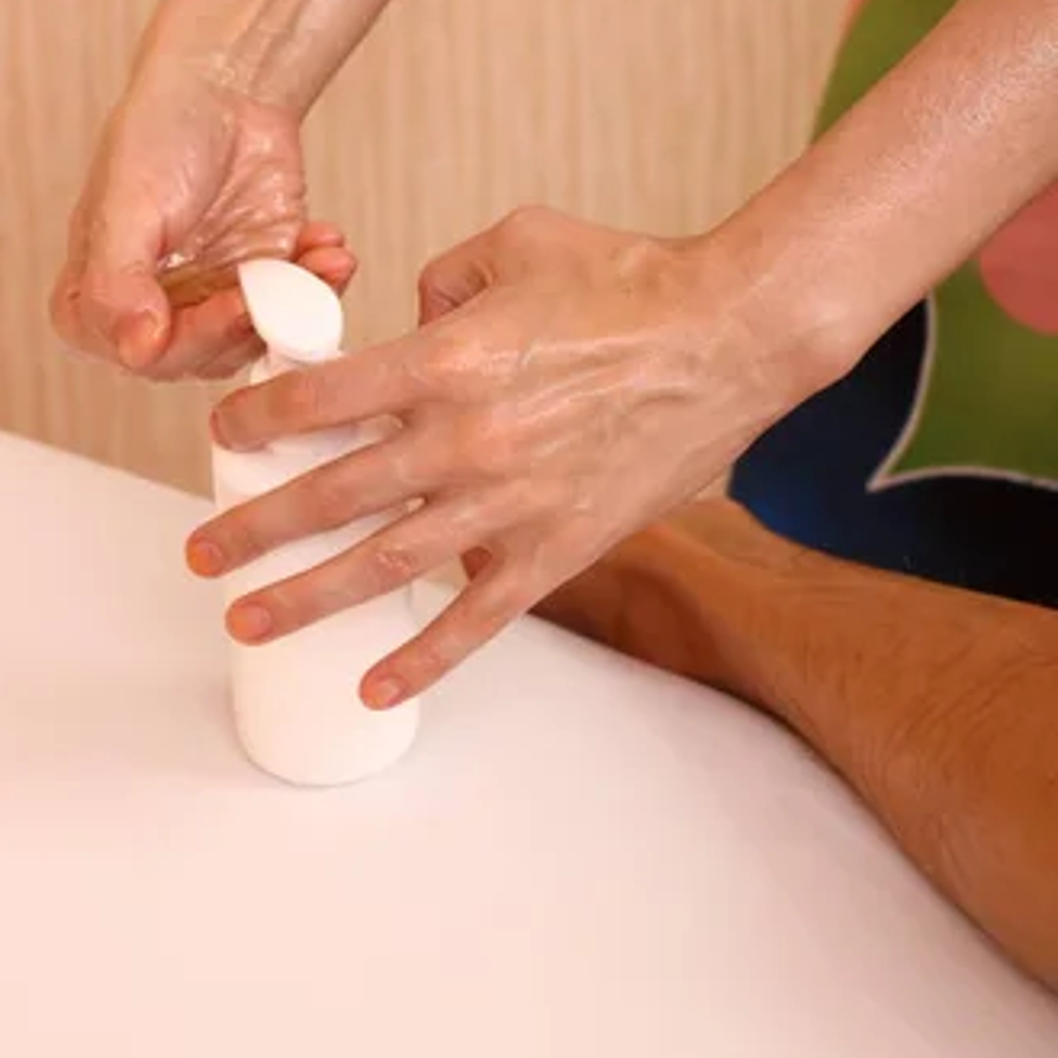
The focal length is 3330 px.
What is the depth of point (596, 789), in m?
1.061
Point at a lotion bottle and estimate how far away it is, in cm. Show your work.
Position in the image: (336, 647)
Opposite edges: (278, 262), (329, 783)
Apparent span = sqrt((329 - 278)^2 + (783 - 262)^2) = 523 px
Real span: about 16.5 cm
Distance = focal length * real span / apparent span = 3330 * 16.5 / 523 = 105.1 cm
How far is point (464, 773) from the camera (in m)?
1.071
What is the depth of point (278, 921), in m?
0.998
